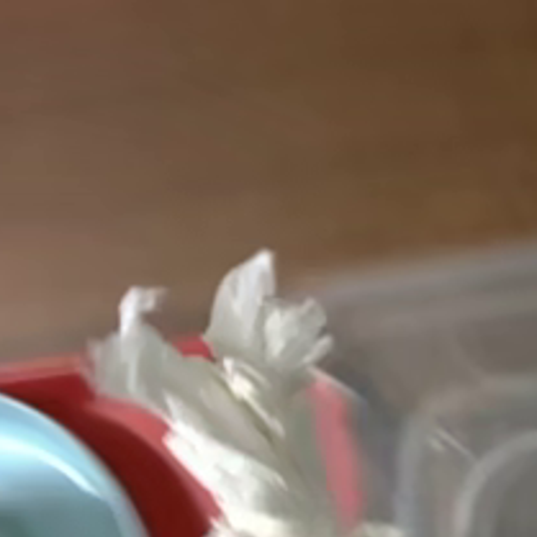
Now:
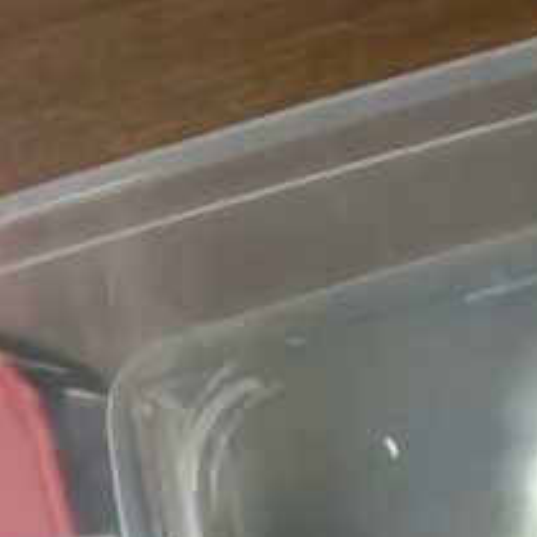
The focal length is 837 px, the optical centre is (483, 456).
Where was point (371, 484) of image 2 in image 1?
out of view
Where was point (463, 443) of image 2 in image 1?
out of view
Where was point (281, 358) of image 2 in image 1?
out of view
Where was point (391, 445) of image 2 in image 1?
out of view
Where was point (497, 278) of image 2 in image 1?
out of view
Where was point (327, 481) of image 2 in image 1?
out of view
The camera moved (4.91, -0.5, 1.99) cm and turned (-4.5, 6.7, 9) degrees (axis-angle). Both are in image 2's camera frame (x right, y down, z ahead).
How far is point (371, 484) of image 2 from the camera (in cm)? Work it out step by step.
Match in image 1: out of view, so can't triangulate
Estimated depth ≈ 23.6 cm
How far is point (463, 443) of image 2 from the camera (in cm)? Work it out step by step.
Match in image 1: out of view, so can't triangulate
Estimated depth ≈ 23.4 cm
